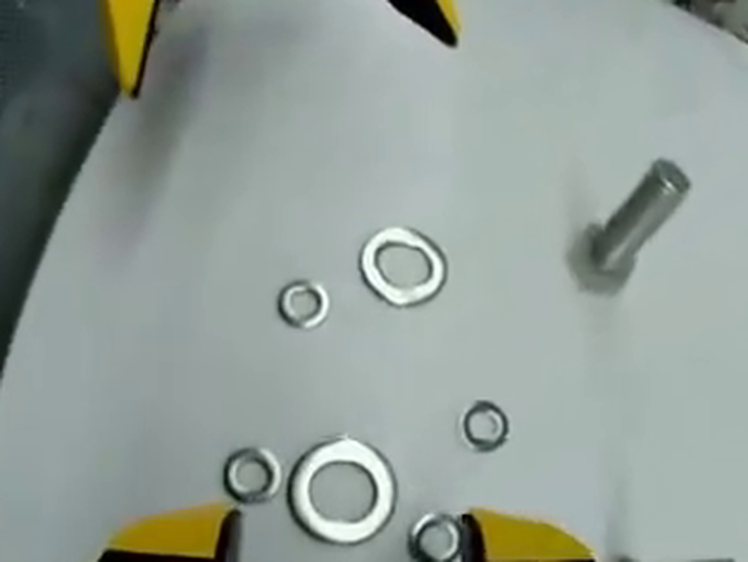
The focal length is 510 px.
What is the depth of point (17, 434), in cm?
15.4
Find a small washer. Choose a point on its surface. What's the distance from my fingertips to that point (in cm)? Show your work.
Where the fingertips would meet: pixel (343, 526), depth ≈ 12.5 cm
Small washer: pixel (251, 472), depth ≈ 15.8 cm
Ahead = object depth - fingertip depth = 15.8 - 12.5 = 3.3 cm
Right of the fingertips ≈ -2.9 cm
Down from the fingertips ≈ -0.4 cm
Straight-line distance = √(ahead² + right² + down²) = √(3.3² + (-2.9)² + (-0.4)²) = 4.4 cm
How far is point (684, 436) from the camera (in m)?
0.17
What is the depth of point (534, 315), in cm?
19.4
